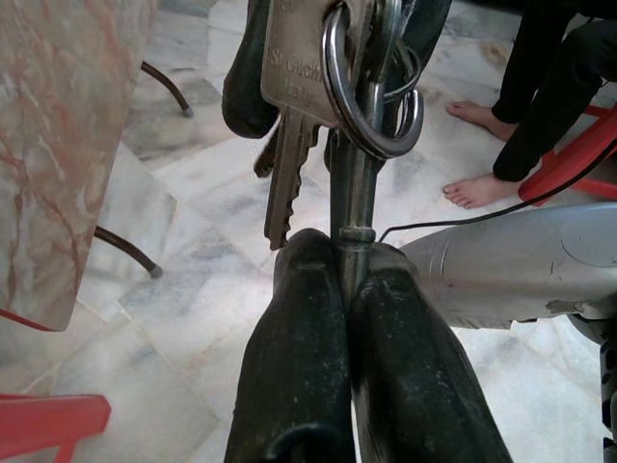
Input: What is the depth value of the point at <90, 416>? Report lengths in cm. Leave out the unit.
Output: 68.2
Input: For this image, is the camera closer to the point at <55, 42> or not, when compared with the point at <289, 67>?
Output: Nope
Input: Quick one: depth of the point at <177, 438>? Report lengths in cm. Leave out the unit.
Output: 75.4
